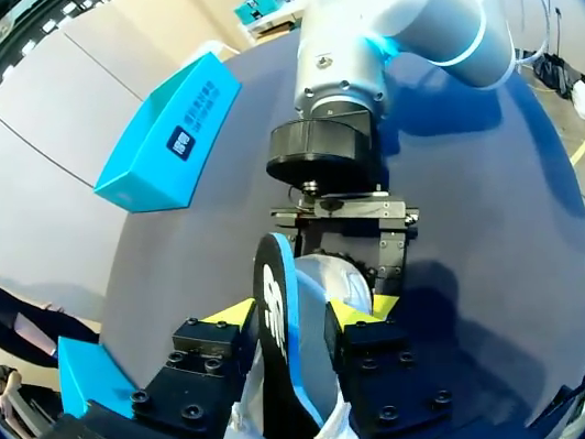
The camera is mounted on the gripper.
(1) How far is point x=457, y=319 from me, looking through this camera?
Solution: Roughly 6.4 inches.
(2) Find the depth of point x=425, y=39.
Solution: Estimated at 5.0 inches.
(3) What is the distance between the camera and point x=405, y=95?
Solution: I'd say 11.5 inches.
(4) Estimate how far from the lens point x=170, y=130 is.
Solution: That's 14.5 inches.
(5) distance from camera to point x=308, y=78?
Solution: Roughly 7.2 inches from the viewpoint.
